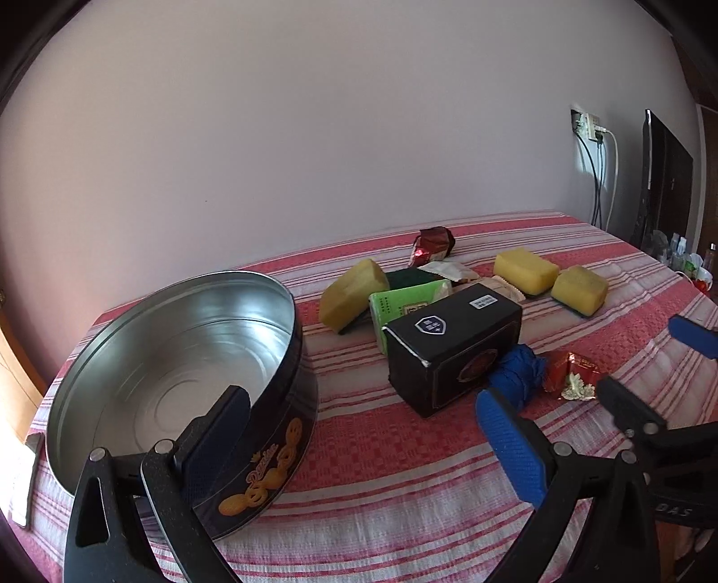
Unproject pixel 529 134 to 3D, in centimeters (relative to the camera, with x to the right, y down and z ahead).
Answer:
(39.6, -40.0, 45.8)

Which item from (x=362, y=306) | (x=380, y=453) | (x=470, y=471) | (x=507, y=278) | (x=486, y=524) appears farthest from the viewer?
(x=507, y=278)

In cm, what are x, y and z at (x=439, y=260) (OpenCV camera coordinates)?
(9.5, -5.4, 31.6)

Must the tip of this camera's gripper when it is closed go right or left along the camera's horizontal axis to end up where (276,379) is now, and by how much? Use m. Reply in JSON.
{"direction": "left", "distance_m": 0.043}

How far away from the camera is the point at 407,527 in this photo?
0.115 metres

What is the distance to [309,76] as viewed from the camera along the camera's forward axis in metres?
0.338

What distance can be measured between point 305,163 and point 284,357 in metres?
0.393

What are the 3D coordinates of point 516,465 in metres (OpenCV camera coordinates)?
(0.051, 0.052, 0.069)

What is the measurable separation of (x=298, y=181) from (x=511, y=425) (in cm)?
46.8

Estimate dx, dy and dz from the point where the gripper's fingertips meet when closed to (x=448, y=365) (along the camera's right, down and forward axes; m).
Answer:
(0.055, 0.001, 0.030)

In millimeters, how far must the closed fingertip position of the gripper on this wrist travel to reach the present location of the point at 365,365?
107

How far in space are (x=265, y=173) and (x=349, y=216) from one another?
173mm

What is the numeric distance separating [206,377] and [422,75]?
0.580m

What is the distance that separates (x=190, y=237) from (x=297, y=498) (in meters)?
0.476

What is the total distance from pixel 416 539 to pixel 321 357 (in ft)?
0.582

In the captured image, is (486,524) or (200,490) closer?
(200,490)

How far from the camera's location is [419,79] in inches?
14.63

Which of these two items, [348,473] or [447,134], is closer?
[348,473]

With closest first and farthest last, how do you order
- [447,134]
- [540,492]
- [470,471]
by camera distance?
[540,492], [470,471], [447,134]

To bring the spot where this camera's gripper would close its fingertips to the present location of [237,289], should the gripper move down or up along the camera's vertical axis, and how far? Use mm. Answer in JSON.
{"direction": "up", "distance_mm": 53}

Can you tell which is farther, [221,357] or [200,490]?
[221,357]

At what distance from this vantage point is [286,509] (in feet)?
0.434

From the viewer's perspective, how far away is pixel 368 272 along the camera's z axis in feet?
0.856

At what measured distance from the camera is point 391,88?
1.231 feet

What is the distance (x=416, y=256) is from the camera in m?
0.310

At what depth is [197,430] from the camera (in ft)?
0.240

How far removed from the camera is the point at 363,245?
1.561ft
